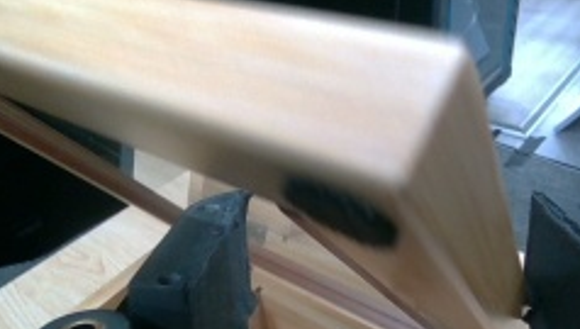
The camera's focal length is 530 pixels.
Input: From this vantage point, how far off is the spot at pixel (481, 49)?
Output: Approximately 178.1 centimeters.
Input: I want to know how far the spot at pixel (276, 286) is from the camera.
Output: That's 29.1 centimeters.
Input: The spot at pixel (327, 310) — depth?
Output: Maybe 27.3 centimeters.
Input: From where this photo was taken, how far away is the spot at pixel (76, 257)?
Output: I'd estimate 45.3 centimeters.
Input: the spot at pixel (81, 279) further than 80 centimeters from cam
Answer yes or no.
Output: no
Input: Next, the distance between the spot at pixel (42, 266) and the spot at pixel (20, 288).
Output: ~2.4 centimeters
